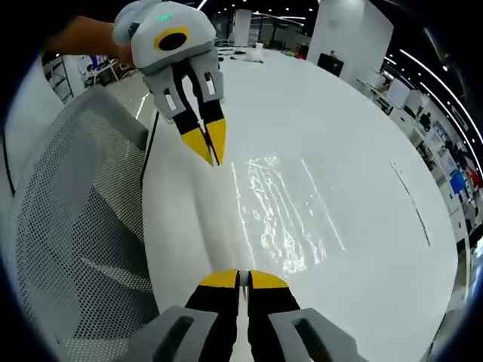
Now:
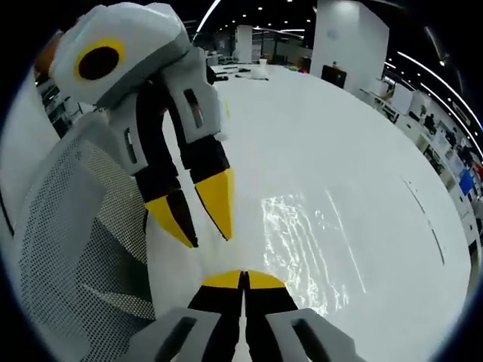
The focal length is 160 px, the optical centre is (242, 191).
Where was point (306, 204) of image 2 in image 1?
[283, 167]
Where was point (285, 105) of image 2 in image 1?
[275, 85]
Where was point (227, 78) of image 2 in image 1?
[222, 59]
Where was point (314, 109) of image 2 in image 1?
[303, 91]
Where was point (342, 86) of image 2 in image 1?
[338, 74]
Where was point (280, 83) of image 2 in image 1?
[273, 66]
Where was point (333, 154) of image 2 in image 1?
[316, 129]
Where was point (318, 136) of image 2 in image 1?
[302, 113]
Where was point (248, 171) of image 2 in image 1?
[234, 137]
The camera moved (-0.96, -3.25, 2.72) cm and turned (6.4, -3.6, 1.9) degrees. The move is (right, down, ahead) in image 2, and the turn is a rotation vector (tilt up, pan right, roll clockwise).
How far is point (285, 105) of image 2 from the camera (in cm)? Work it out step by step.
In image 1: (275, 85)
Lens distortion: too large to triangulate
Depth ~ 43.6 cm
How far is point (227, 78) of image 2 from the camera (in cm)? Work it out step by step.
In image 1: (222, 59)
Lens distortion: too large to triangulate
Depth ~ 65.4 cm
